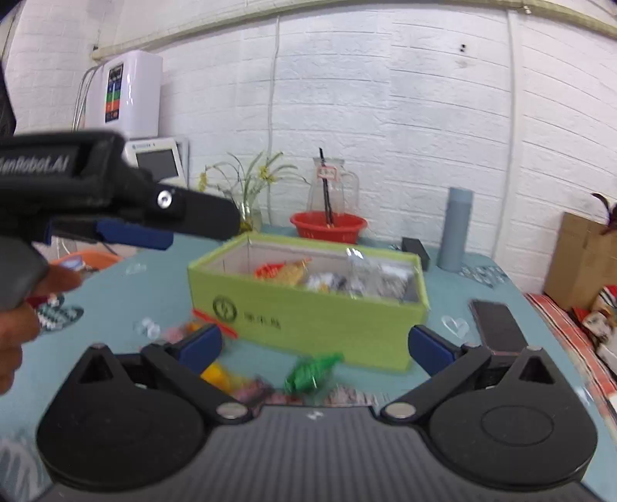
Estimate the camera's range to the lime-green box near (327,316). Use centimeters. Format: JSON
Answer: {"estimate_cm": 29.7}
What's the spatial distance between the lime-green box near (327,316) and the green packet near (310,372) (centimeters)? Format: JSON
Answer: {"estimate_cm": 6.5}
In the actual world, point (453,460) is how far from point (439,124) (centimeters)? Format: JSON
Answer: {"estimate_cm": 77.1}
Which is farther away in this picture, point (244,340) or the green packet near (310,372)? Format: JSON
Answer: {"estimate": "point (244,340)"}
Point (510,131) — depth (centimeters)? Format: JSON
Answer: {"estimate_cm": 59.1}
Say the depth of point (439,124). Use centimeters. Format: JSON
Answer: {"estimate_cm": 64.2}
